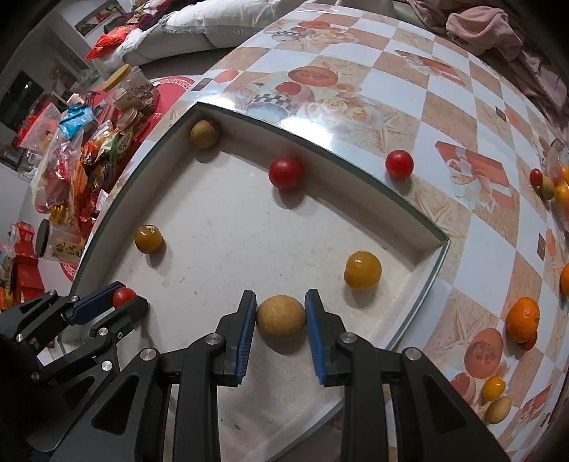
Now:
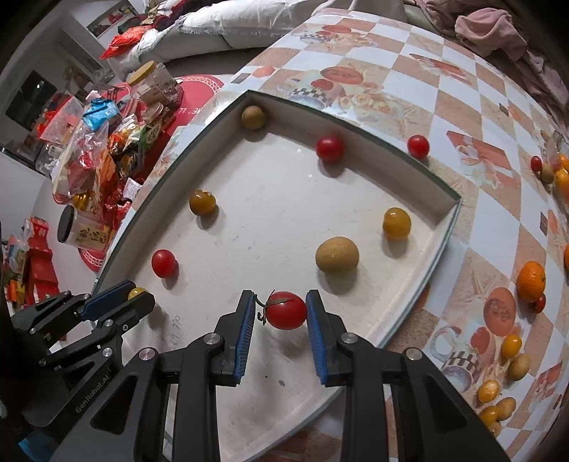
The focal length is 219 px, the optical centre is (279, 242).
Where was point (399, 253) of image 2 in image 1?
[365, 302]
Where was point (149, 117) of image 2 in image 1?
[123, 123]
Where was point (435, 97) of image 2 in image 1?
[423, 99]
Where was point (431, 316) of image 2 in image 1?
hidden
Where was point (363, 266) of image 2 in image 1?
hidden
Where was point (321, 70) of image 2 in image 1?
[289, 72]
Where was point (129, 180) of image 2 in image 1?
[101, 192]
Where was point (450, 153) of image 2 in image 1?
[438, 170]
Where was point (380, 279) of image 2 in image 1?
hidden
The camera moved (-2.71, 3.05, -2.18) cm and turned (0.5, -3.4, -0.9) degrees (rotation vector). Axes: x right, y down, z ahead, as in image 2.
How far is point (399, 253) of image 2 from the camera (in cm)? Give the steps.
In image 1: (365, 302)
Lens distortion: too large to triangulate
Estimated depth ≈ 14.1 cm
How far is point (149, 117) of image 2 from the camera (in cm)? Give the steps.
In image 1: (123, 123)
Lens distortion: too large to triangulate
Estimated depth ≈ 46.9 cm
